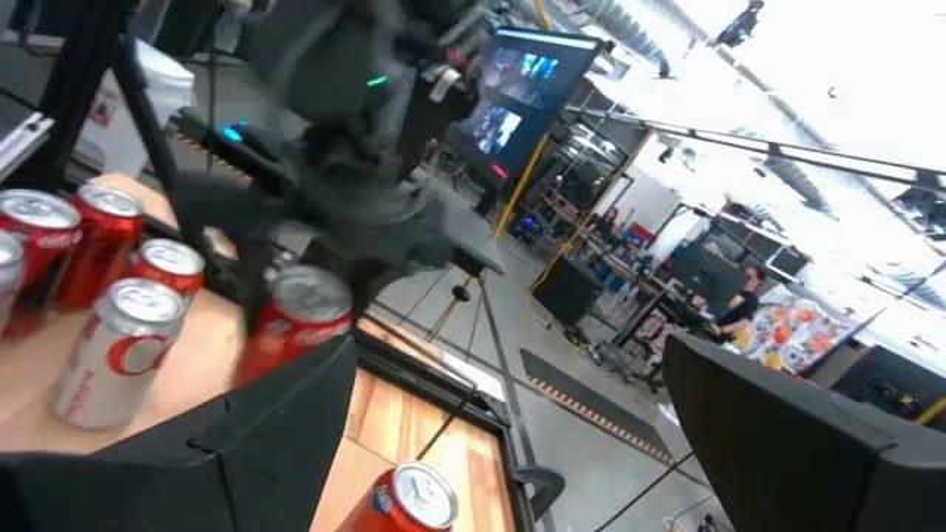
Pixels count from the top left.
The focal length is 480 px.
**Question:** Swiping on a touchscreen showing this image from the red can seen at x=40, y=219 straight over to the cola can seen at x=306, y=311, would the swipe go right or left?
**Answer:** Right.

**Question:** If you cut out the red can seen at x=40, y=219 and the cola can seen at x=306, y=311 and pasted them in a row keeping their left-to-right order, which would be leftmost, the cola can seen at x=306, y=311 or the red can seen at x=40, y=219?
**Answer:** The red can.

